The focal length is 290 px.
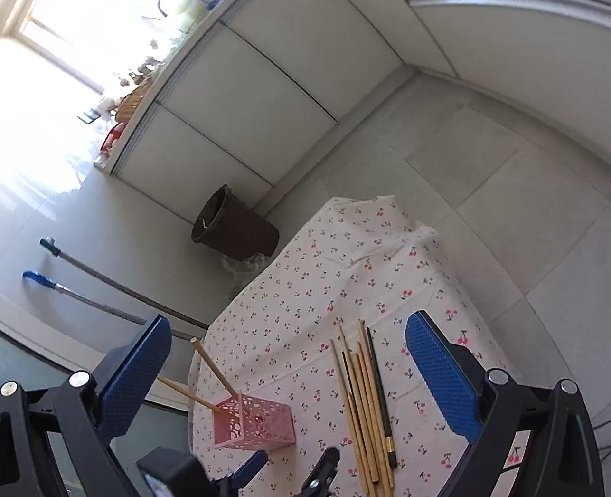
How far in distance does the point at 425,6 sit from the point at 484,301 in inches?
28.34

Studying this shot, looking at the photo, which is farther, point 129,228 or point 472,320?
point 129,228

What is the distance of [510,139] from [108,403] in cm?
88.8

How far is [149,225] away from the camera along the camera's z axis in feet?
3.634

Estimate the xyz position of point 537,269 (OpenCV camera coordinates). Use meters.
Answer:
(0.471, 0.048, 0.453)

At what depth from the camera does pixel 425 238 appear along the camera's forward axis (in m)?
0.432

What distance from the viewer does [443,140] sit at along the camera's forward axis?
31.60 inches

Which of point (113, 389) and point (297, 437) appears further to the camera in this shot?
point (297, 437)

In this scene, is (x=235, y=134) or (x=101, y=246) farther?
(x=235, y=134)

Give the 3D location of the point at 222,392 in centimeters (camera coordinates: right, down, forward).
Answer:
(-17.4, 31.1, 55.8)

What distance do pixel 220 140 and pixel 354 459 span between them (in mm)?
1152

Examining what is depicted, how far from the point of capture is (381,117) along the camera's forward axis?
1.113 m

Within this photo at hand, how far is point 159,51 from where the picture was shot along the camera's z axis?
1228 mm

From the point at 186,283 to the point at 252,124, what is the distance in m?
0.690

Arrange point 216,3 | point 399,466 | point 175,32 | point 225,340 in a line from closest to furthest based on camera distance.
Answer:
point 399,466
point 225,340
point 216,3
point 175,32

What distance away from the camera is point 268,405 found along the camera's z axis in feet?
1.291

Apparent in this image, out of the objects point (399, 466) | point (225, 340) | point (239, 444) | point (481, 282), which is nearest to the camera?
point (399, 466)

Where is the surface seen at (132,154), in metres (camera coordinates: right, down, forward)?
(-0.741, -0.399, 1.054)

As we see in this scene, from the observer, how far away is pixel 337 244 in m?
0.522

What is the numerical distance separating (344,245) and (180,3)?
1423 mm

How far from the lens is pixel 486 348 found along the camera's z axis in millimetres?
268

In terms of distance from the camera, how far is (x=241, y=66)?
92.7cm

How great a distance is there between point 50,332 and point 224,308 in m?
0.738
